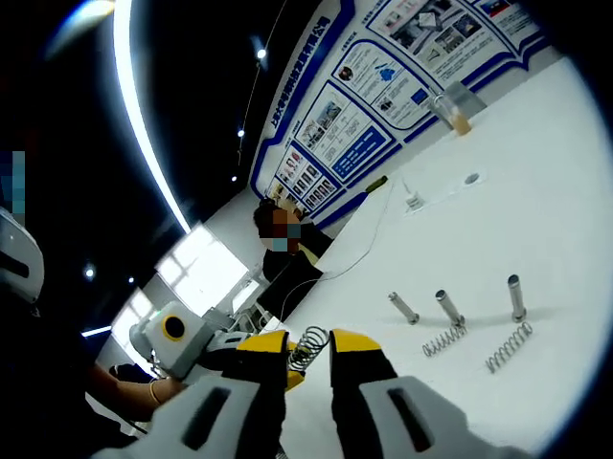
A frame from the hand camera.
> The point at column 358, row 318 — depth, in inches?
roughly 13.2 inches
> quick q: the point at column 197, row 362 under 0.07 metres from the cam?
no
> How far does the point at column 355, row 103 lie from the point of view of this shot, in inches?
roughly 75.2 inches
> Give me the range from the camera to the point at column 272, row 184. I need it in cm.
roughly 426.0 centimetres
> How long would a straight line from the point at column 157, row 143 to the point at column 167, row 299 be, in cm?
roughly 352.8 centimetres
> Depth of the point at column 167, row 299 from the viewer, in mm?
roughly 3737 millimetres
